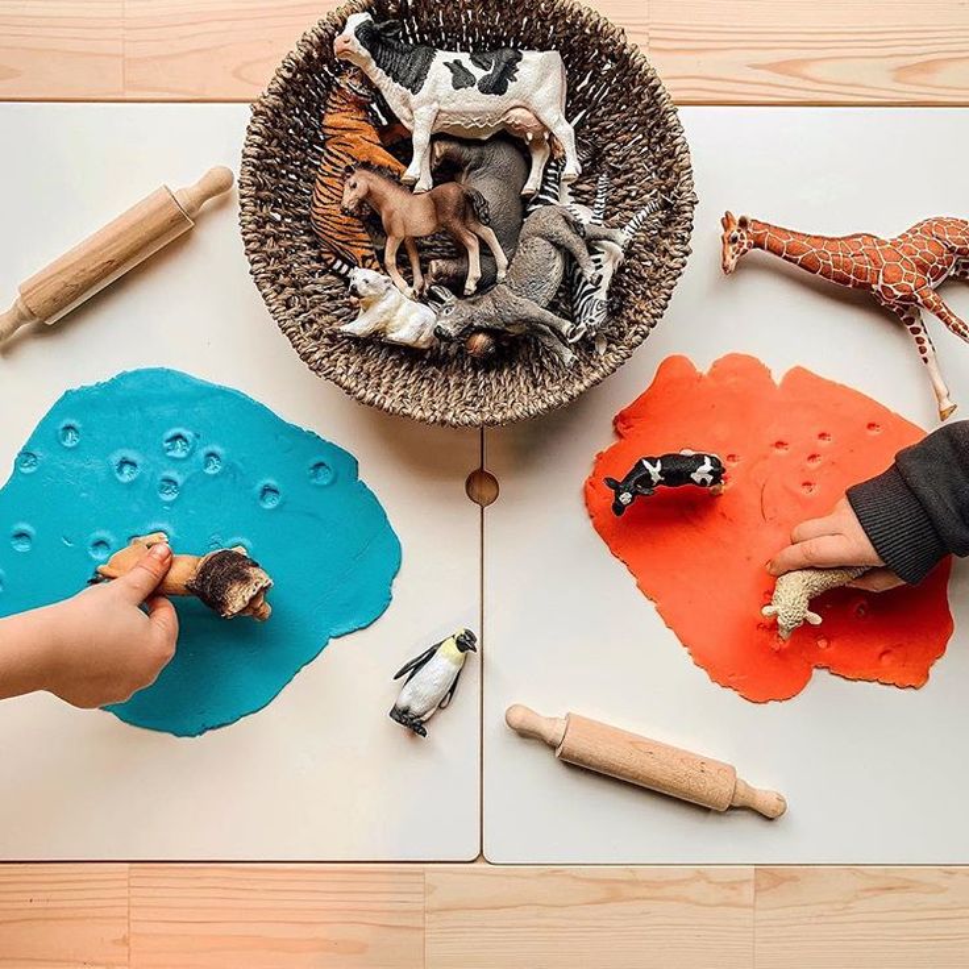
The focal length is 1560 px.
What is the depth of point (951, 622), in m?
0.948
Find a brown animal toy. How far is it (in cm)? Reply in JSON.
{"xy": [331, 174], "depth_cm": 90.1}
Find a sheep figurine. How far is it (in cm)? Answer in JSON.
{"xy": [802, 595], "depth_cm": 91.0}
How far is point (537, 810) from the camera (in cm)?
94.1
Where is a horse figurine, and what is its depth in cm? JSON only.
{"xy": [424, 221], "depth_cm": 89.2}
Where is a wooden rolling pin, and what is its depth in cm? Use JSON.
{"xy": [644, 761], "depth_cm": 92.1}
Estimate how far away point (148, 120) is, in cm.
95.5
